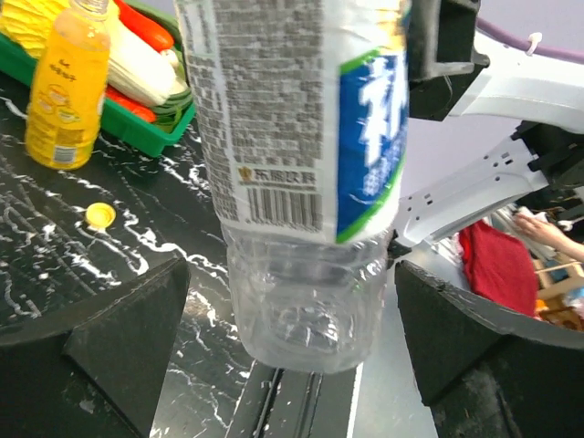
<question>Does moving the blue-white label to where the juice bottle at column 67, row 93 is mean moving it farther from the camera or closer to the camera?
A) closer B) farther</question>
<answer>B</answer>
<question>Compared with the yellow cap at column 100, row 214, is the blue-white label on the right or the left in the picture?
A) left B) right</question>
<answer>B</answer>
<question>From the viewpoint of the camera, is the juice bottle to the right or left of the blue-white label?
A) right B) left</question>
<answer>B</answer>
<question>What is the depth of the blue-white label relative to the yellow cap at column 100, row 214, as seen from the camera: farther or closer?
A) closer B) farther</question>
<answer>A</answer>
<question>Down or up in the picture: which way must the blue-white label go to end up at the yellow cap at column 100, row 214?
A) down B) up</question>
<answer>A</answer>
